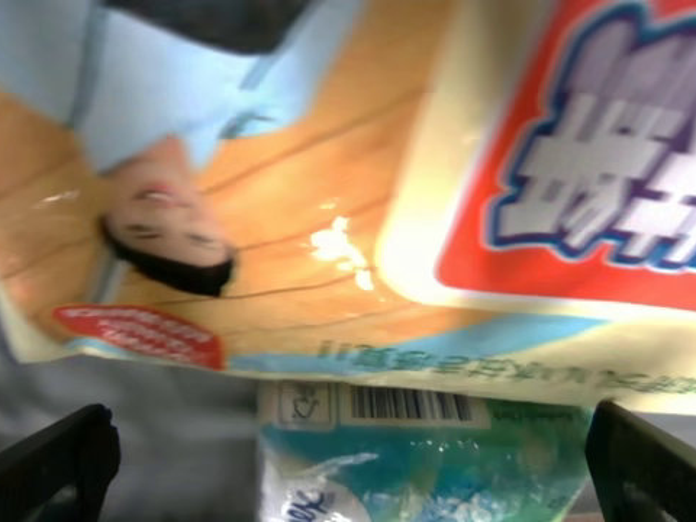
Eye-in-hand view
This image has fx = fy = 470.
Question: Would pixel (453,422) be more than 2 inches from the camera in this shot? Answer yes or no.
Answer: Yes.

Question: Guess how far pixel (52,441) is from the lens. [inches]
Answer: About 3.0 inches.

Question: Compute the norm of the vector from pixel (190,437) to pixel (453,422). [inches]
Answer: About 2.9 inches.

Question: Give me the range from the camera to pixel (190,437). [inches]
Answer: About 5.1 inches.

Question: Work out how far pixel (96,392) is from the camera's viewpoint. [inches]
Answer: About 4.6 inches.

